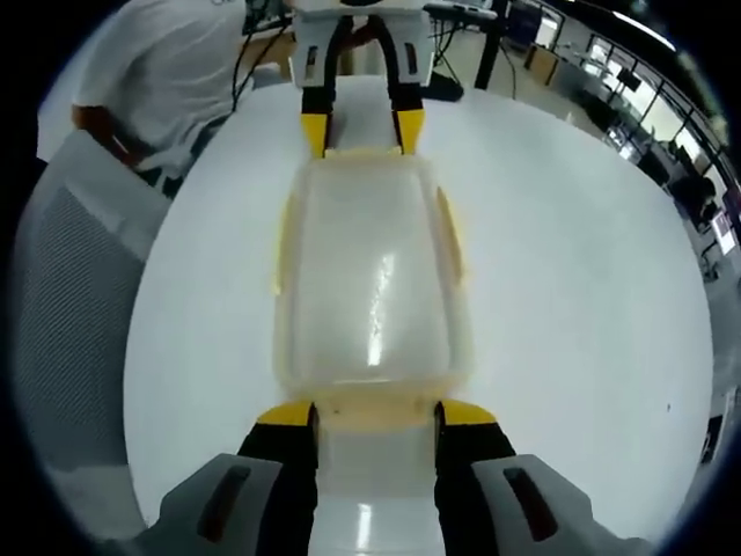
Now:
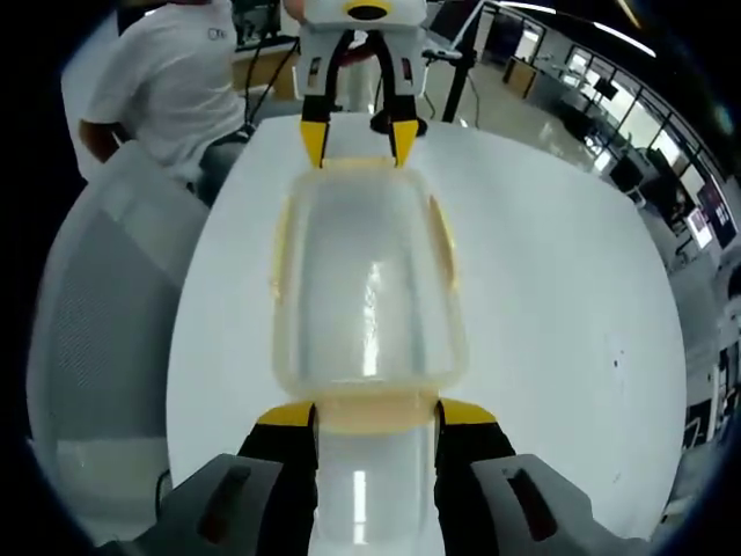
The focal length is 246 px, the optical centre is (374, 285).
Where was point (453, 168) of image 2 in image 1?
[502, 143]
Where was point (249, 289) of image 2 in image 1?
[199, 326]
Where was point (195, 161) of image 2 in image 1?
[188, 145]
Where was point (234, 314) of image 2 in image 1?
[182, 363]
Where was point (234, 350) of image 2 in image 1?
[185, 414]
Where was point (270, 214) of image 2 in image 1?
[236, 207]
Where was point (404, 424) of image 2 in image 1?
moved
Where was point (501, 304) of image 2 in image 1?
[577, 351]
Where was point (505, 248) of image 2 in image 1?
[580, 262]
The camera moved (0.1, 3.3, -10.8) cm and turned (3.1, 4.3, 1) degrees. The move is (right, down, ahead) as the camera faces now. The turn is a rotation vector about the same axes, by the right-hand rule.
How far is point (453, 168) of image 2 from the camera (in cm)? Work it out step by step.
In image 1: (502, 143)
Lens distortion: too large to triangulate
Estimated depth ≈ 34.1 cm
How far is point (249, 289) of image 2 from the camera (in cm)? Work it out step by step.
In image 1: (199, 326)
Lens distortion: too large to triangulate
Estimated depth ≈ 23.3 cm
